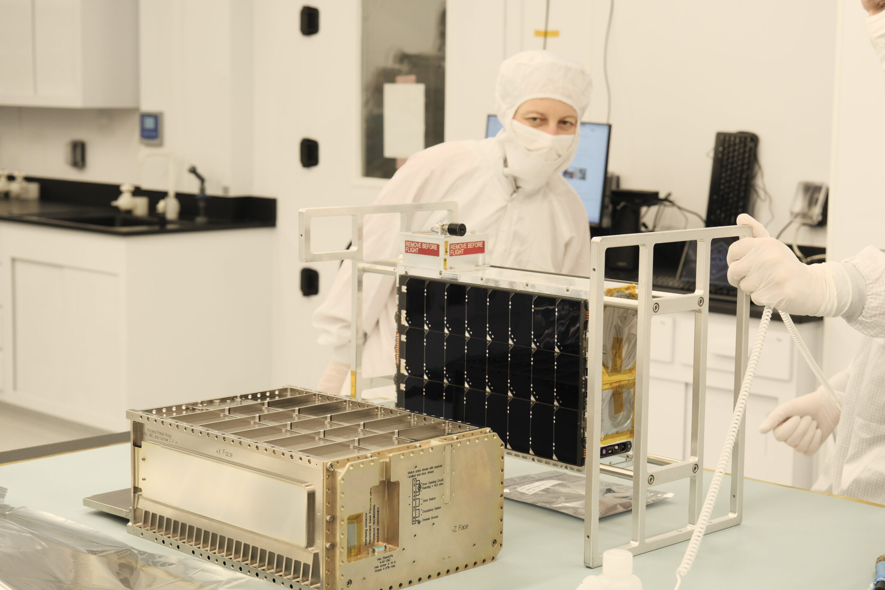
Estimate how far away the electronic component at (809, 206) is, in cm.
429.7
